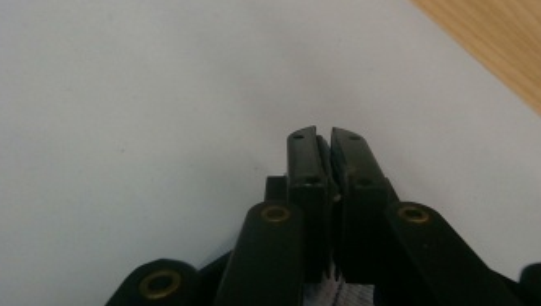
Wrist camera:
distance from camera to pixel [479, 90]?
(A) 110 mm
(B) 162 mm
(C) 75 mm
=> B
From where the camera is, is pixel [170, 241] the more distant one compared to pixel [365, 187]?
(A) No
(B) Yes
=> B
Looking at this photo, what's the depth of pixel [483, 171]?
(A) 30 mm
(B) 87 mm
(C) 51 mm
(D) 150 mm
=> D
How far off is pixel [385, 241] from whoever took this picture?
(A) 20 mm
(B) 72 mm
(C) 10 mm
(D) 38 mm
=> B
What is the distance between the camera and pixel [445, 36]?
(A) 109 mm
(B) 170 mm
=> B
